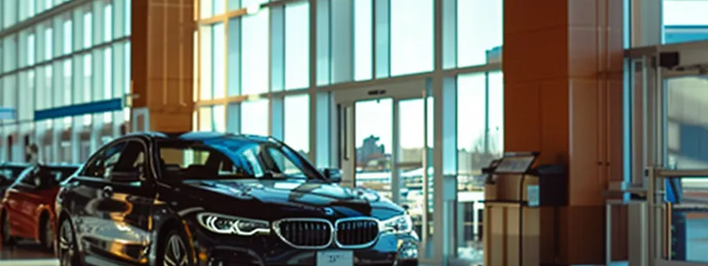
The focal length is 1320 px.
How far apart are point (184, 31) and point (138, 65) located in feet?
3.30

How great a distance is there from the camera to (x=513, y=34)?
46.3ft

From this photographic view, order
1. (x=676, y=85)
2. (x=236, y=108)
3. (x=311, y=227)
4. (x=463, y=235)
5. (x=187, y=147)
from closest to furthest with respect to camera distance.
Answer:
(x=311, y=227) → (x=187, y=147) → (x=676, y=85) → (x=463, y=235) → (x=236, y=108)

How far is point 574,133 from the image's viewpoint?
44.1 ft

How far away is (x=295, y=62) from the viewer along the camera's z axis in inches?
779

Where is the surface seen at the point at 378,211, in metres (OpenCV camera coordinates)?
(0.17, 0.55, 9.31)

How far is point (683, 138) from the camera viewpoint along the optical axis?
1284cm

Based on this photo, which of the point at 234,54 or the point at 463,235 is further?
the point at 234,54

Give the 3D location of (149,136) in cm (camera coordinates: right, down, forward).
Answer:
(-169, 3, 1087)

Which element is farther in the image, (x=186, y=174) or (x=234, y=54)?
(x=234, y=54)

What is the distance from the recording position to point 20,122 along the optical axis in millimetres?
33494

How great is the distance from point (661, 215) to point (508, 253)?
166 cm

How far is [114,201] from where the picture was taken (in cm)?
1064

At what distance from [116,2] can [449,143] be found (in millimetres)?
12206

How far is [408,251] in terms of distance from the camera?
9.45 m

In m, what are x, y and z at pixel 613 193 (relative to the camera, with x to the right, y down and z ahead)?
(2.57, 0.61, 13.47)

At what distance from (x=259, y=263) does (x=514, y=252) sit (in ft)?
17.2

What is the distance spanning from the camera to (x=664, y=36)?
527 inches

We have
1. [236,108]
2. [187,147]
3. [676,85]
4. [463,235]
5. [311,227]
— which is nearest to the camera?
[311,227]

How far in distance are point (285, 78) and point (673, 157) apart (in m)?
8.23

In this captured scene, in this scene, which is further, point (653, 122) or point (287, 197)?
point (653, 122)

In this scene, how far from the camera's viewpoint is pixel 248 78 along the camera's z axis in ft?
69.8

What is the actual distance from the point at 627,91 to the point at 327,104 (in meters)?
5.93
